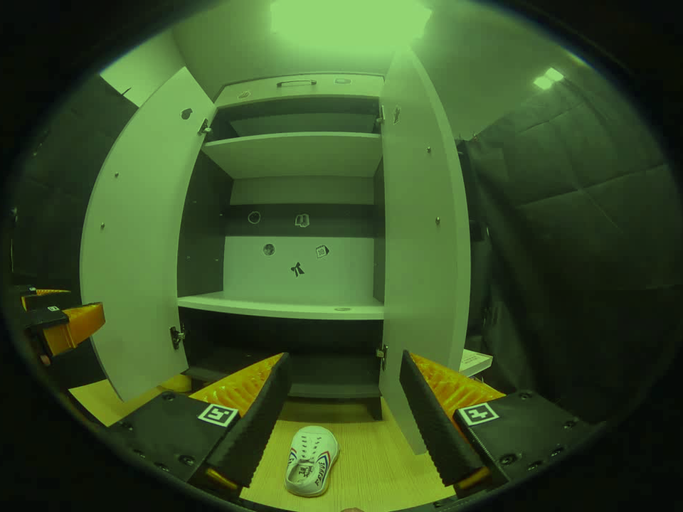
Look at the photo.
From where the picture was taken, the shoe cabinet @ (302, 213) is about 718 millimetres away.
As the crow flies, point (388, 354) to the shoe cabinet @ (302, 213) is 544 millimetres.
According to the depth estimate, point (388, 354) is 361 millimetres from the camera.
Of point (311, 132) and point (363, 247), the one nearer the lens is point (311, 132).
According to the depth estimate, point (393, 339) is 340 millimetres from the camera.
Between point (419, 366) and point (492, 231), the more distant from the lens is point (492, 231).
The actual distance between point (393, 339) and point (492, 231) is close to 902 millimetres.
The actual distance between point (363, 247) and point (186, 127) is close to 653 millimetres.
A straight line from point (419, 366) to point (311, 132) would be 573 millimetres long.
